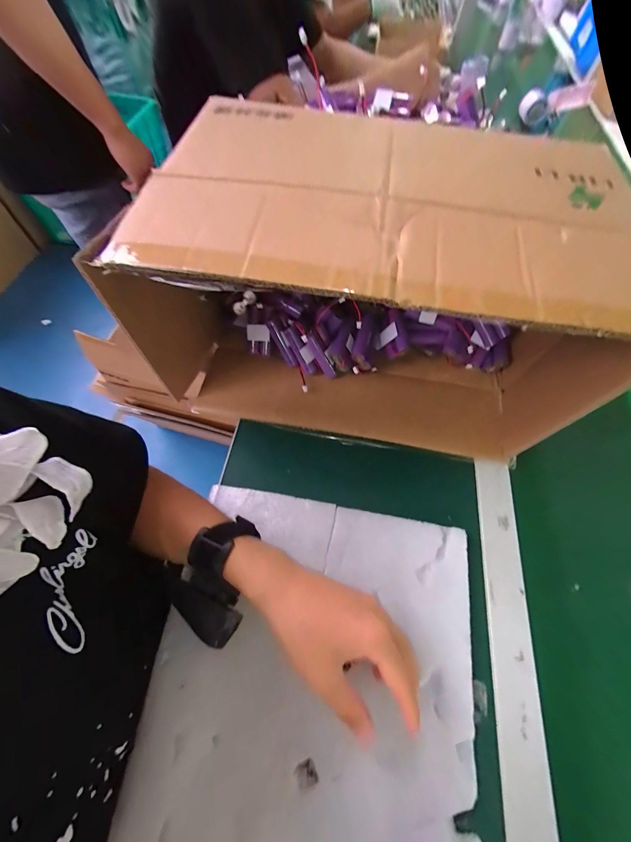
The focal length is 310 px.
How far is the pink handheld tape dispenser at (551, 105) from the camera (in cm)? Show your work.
Endpoints: (518, 114), (593, 84)
Real size ≈ 21.7 cm
Apparent size = √((593 - 518)² + (114 - 84)²) = 81 px
Distance from the camera = focal length × real size / apparent size = 310 × 21.7 / 81 = 83.0 cm
